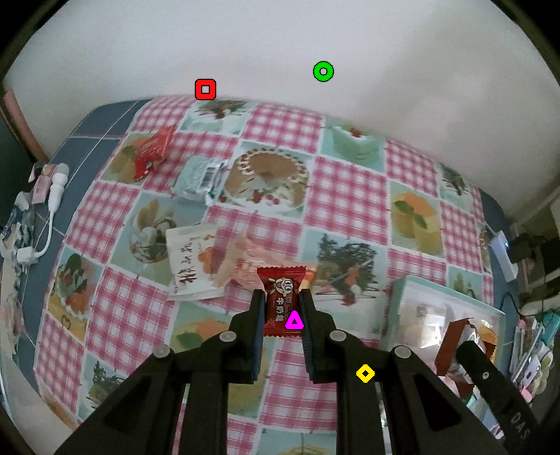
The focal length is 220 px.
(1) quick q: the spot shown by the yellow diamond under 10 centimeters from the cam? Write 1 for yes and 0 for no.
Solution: 1
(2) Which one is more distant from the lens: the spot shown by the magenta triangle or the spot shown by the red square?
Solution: the spot shown by the red square
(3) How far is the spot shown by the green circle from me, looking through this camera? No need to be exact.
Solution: about 28 centimeters
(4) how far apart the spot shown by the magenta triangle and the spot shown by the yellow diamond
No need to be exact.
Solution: about 6 centimeters
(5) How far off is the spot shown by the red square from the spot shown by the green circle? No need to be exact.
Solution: about 24 centimeters
